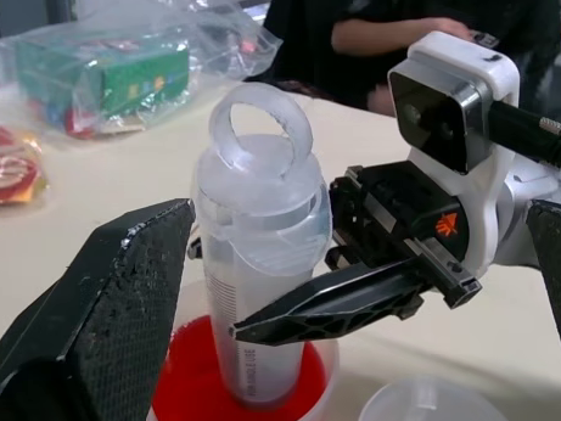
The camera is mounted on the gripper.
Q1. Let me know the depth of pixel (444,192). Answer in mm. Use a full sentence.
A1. In camera coordinates, pixel (444,192) has a depth of 208 mm.

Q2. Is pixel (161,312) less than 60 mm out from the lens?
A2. No

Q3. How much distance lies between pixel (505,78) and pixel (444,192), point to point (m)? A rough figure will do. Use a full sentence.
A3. The estimated distance from pixel (444,192) to pixel (505,78) is 0.06 m.

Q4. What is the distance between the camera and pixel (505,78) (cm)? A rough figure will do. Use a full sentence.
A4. The z-distance from the camera to pixel (505,78) is 17 cm.

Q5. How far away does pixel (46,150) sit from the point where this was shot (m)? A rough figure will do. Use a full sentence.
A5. The depth of pixel (46,150) is 0.52 m.

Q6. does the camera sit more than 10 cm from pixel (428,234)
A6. Yes

